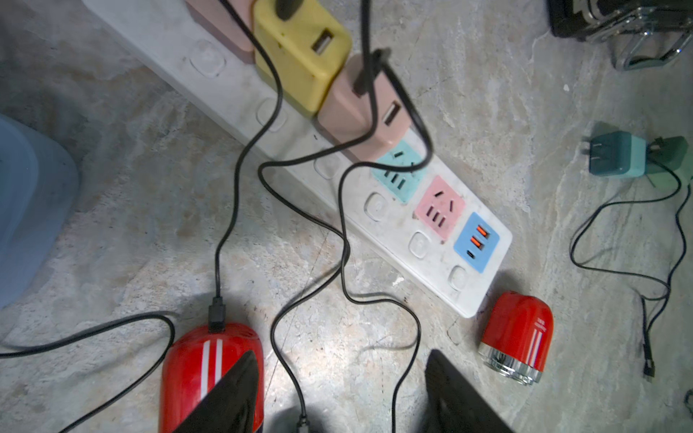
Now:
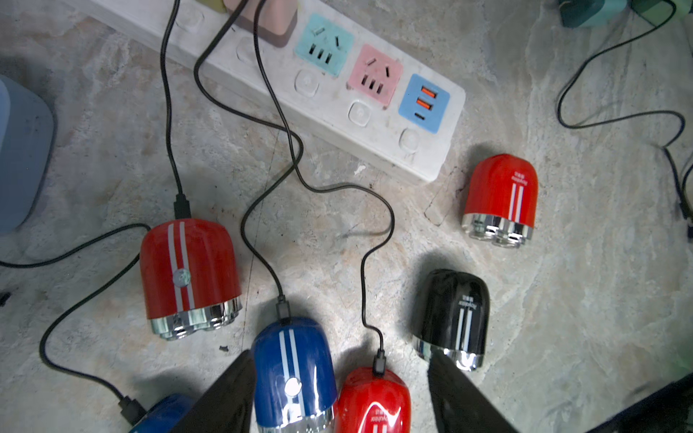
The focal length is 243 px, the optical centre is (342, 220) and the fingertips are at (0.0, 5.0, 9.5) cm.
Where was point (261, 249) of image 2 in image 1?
[287, 354]
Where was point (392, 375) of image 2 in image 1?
out of view
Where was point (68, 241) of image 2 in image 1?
[68, 326]
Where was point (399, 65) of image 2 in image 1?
[463, 201]
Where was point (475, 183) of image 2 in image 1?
[500, 317]
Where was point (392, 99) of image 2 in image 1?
[450, 235]
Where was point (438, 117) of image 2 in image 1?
[486, 258]
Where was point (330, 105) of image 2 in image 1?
[394, 233]
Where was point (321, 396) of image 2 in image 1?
out of view
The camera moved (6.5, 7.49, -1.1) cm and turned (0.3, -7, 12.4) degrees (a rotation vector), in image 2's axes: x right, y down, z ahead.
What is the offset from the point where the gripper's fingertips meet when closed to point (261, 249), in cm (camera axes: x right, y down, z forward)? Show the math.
In image 1: (287, 354)
Lens distortion: small
Without the rotation = (287, 354) rotated by (-0.3, 7, -12.4) degrees = (347, 359)
Parallax in y = 359 - 249 = 110 px
Pixels from centre = 359 - 220 = 139 px
Depth = (focal length * move down - pixels from centre * move ahead) / parallax = (243 * 7.49 - 139 * (-1.1)) / 110 = (1820.07 - (-152.9)) / 110 = 1972.97 / 110 = 17.9 cm
Right of the camera = (x - centre x) * depth / focal length = (261 - 342) * 17.9 / 243 = -6.0 cm
Down from the camera = (y - centre y) * depth / focal length = (249 - 220) * 17.9 / 243 = 2.1 cm
From the fingertips = (right, down, depth) - fingertips = (-6.0, 2.1, 17.9) - (0.0, 5.0, 9.5) = (-6.0, -2.9, 8.4) cm
If I closed now, would that point be between the fingertips? no
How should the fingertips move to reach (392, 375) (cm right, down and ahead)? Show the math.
In image 1: out of view, so can't triangulate
Depth ≈ 18.9 cm
Right of the camera ≈ 3.9 cm
Down from the camera ≈ 11.3 cm
From the fingertips = (right, down, depth) - fingertips = (3.9, 11.3, 18.9) - (0.0, 5.0, 9.5) = (3.9, 6.3, 9.4) cm
If I closed now, would that point be between the fingertips? no
